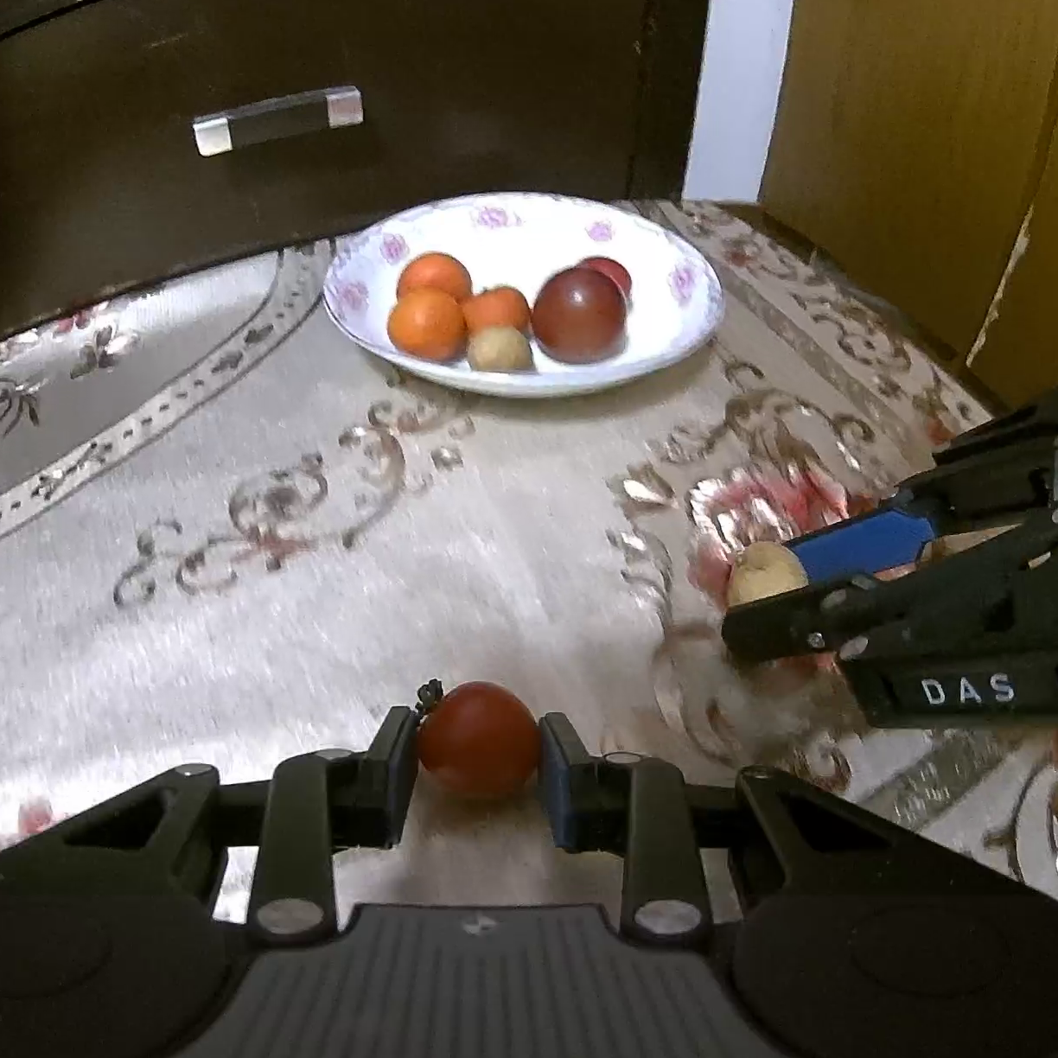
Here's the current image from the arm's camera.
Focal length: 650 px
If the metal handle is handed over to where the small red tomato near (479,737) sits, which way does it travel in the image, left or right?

right

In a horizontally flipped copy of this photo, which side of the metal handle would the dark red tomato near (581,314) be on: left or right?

left

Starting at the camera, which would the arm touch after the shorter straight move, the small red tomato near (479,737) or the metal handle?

the small red tomato

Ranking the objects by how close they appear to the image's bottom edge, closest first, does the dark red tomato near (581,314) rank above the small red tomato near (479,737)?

no

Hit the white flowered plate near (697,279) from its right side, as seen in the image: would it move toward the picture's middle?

yes

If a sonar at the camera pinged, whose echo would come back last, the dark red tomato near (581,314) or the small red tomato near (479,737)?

the dark red tomato

